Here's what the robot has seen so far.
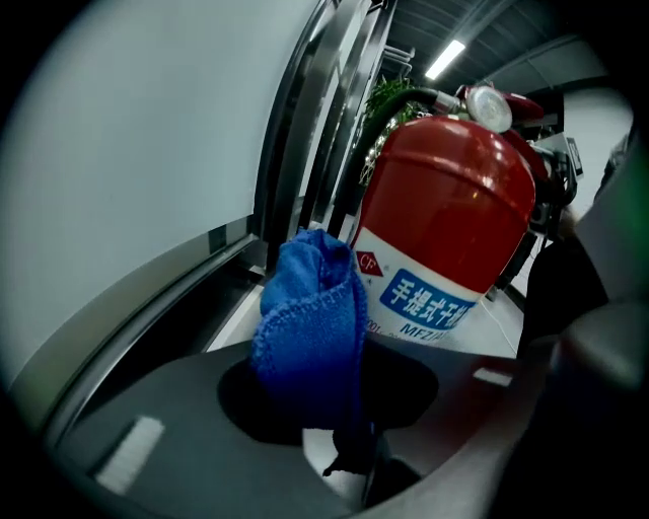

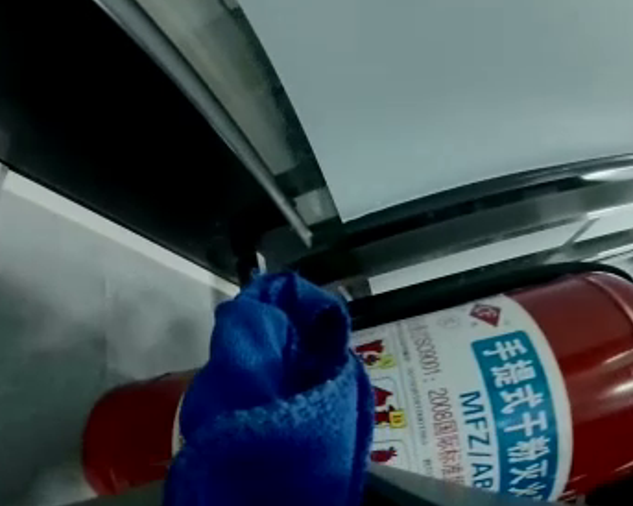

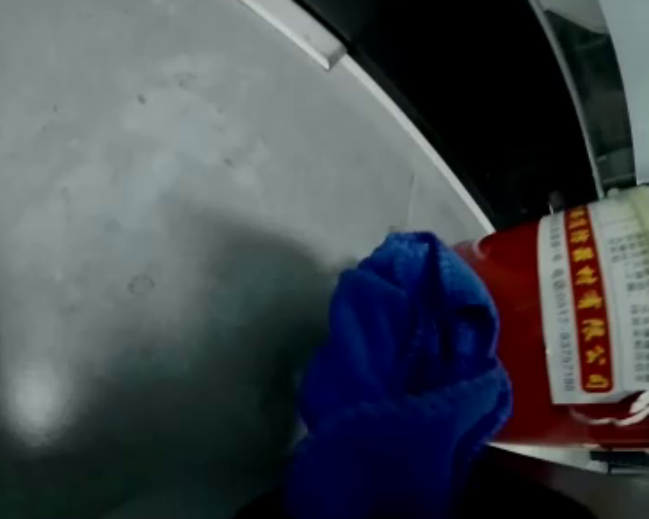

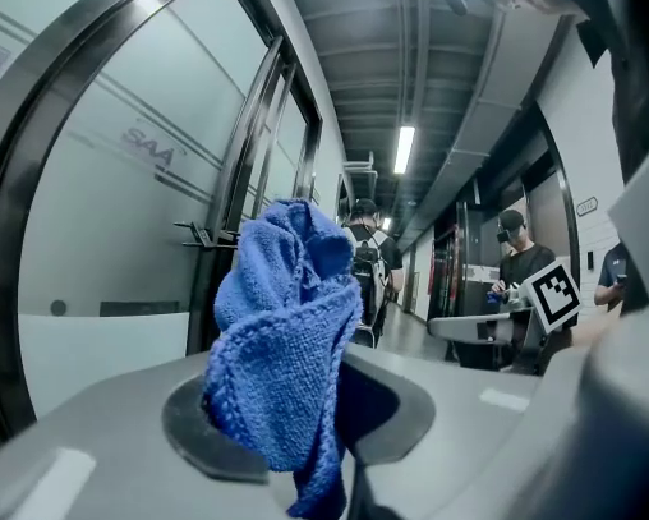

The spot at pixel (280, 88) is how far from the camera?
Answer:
1.055 m
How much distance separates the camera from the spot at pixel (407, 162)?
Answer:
3.535 m
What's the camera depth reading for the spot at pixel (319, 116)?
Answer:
1.680 m
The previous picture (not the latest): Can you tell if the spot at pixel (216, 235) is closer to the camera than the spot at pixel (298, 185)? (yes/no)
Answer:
Yes
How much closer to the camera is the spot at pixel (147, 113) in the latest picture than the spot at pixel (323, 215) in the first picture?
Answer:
0.883 m
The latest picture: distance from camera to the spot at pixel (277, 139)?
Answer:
1.154 m
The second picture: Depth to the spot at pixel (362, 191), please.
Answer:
0.367 m
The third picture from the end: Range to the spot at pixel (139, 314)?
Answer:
0.263 m
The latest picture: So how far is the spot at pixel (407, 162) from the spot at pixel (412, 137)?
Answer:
1.047 m
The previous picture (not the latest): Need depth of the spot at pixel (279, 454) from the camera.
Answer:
0.112 m
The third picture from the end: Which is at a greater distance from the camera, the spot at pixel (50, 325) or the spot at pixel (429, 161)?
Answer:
The spot at pixel (429, 161)
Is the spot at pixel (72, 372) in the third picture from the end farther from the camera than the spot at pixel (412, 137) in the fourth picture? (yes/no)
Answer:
No
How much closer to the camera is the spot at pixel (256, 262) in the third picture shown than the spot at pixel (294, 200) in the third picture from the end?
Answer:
0.222 m
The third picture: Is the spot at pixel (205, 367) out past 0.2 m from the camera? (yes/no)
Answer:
No
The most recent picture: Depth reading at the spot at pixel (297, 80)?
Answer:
1.196 m
